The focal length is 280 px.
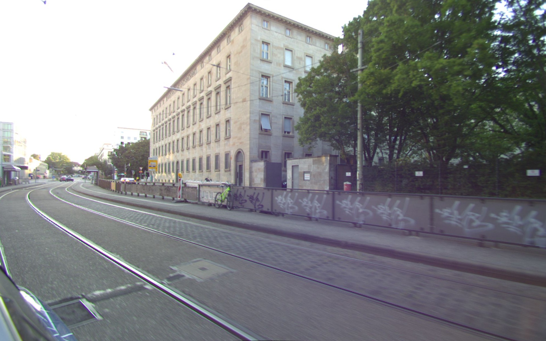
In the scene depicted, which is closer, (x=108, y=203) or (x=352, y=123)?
(x=108, y=203)

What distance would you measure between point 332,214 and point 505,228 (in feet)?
12.5

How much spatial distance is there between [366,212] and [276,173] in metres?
23.0

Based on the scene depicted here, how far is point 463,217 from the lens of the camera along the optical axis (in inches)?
228

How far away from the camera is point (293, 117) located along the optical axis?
35050 millimetres

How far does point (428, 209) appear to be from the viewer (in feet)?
20.6

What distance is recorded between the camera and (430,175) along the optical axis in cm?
1676

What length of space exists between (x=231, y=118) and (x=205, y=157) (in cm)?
1002

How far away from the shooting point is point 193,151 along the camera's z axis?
47.8m

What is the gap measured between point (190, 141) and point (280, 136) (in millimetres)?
21731

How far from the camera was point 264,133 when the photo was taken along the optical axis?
32649mm

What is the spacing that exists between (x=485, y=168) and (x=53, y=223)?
1932cm

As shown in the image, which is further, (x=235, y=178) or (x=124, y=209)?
(x=235, y=178)

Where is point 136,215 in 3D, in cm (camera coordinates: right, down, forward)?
(-496, 168, 1067)

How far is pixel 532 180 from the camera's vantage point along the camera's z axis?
12788 mm

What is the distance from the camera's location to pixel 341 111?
19047mm

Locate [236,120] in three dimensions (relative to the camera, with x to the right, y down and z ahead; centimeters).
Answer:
(-391, -583, 3445)

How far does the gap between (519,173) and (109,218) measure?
17472 millimetres

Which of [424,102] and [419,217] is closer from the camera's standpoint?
[419,217]

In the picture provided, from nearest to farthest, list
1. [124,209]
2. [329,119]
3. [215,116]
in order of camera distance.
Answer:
[124,209] < [329,119] < [215,116]

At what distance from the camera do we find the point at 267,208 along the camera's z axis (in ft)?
33.3

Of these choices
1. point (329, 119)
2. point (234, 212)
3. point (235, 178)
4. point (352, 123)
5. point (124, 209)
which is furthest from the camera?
point (235, 178)

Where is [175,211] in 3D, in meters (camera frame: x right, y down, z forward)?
(-3.69, 1.61, 11.18)
